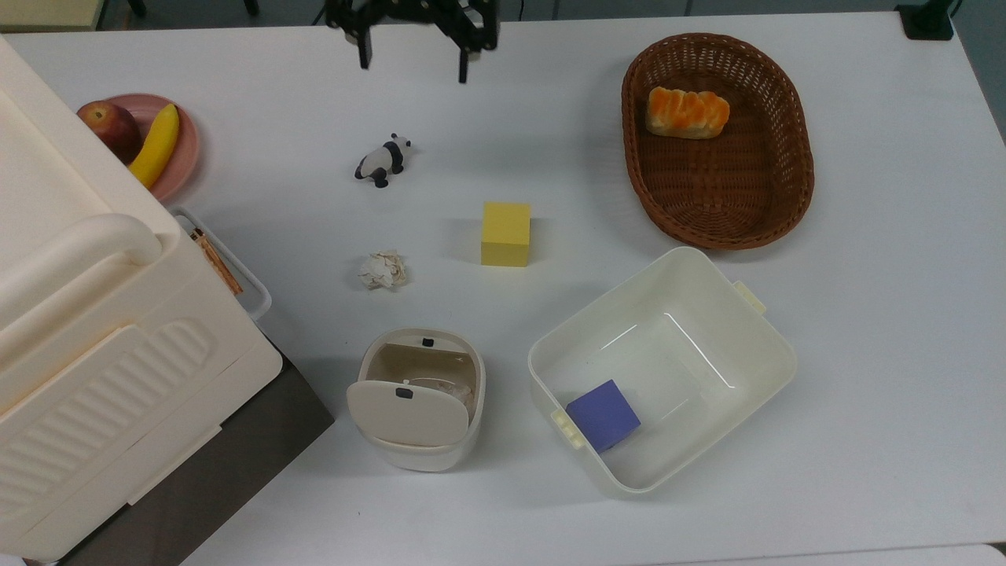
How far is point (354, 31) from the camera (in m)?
0.618
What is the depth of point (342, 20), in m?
0.618
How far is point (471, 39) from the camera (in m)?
0.618
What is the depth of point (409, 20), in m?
0.605
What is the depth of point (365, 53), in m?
0.645
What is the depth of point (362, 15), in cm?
59.9
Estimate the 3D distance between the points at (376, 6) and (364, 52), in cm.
6.2
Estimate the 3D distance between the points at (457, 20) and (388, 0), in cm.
6.2
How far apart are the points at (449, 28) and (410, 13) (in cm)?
3.5
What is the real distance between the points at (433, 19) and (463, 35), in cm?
3.1
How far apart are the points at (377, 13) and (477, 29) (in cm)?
8.8
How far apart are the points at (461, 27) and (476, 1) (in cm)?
4.4
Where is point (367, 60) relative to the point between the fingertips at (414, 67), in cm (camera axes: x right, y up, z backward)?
-4.4, 0.5, 0.5
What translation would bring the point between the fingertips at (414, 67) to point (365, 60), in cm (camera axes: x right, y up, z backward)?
-4.3, 0.3, 1.5
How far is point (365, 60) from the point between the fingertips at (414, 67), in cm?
4.6
